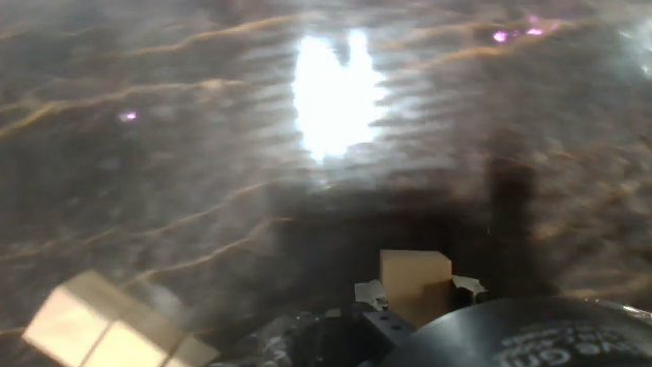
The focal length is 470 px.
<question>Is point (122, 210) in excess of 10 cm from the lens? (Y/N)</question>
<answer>Y.</answer>
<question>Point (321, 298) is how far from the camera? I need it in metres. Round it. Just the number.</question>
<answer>0.25</answer>
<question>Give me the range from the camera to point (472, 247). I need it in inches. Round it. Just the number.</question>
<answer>10</answer>
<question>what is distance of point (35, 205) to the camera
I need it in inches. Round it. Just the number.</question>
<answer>10</answer>
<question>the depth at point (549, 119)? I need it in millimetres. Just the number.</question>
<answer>244</answer>
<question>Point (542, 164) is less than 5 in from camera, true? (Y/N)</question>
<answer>N.</answer>
